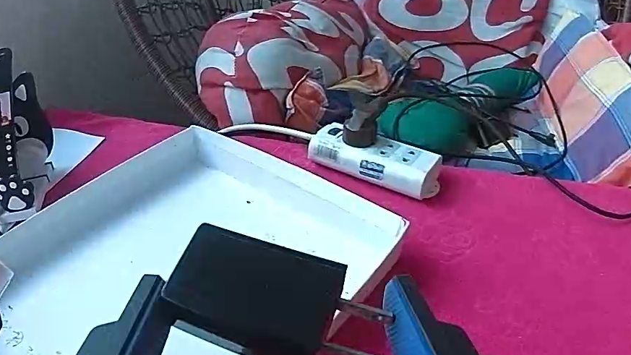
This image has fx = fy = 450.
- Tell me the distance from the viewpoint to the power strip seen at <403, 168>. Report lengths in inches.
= 15.5
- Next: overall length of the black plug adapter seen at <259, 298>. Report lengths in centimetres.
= 4.2
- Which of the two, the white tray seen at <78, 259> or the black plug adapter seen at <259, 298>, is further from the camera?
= white tray
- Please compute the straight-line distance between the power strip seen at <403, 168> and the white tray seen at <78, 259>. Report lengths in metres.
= 0.303
